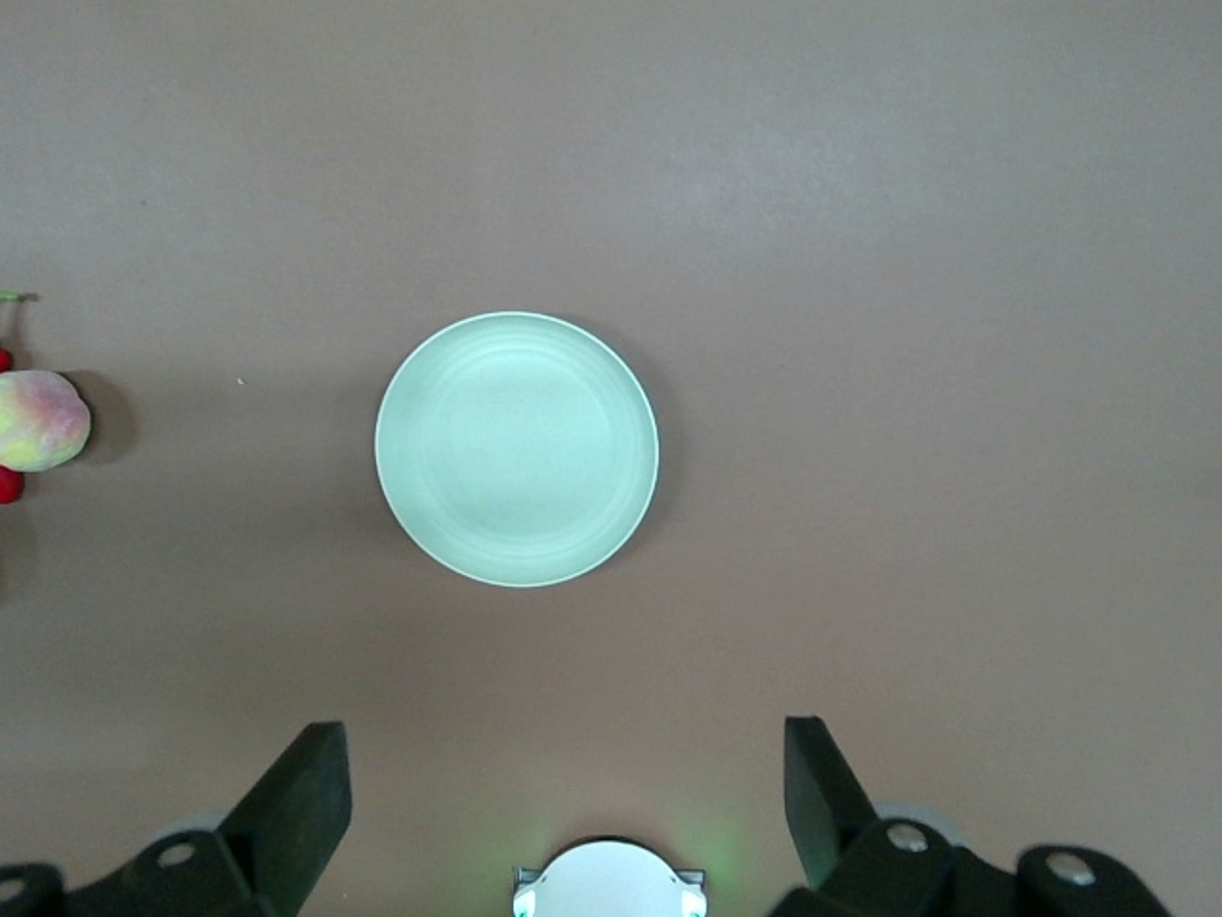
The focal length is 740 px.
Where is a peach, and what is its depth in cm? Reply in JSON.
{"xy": [39, 423], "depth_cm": 55.3}
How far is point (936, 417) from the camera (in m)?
0.598
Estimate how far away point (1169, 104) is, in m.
0.534
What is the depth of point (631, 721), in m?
0.679
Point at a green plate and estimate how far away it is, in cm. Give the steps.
Location: (518, 449)
Endpoints: (416, 349), (617, 550)
Size in pixels = √((617 - 416)² + (550 - 349)²) = 284 px
Real size ≈ 22.7 cm
Depth = focal length × real size / size in pixels = 740 × 22.7 / 284 = 59.1 cm
